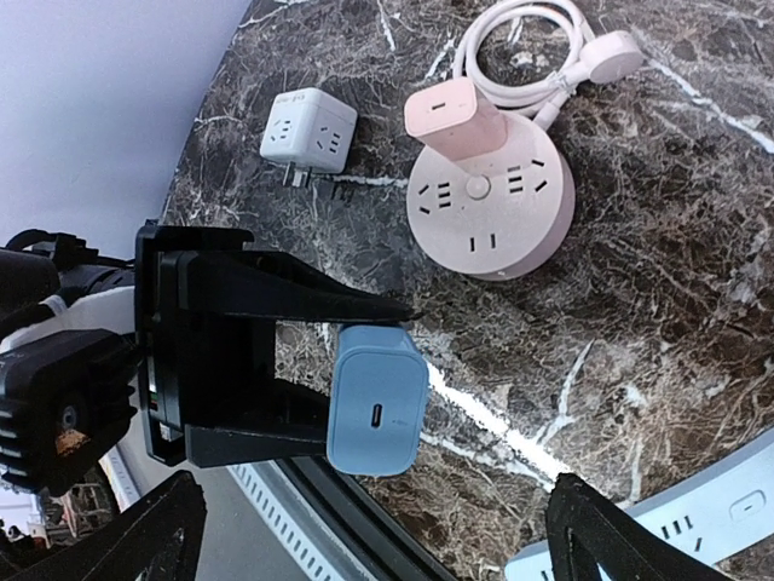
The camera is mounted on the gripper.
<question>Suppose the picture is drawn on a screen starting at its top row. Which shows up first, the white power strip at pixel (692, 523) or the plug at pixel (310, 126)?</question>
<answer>the plug</answer>
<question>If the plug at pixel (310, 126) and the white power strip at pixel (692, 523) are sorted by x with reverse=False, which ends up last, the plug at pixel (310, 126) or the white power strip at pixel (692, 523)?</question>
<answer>the white power strip</answer>
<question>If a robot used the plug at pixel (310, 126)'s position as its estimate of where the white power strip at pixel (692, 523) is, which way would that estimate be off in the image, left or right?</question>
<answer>left</answer>
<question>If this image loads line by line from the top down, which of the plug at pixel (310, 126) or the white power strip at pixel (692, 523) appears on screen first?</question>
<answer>the plug</answer>
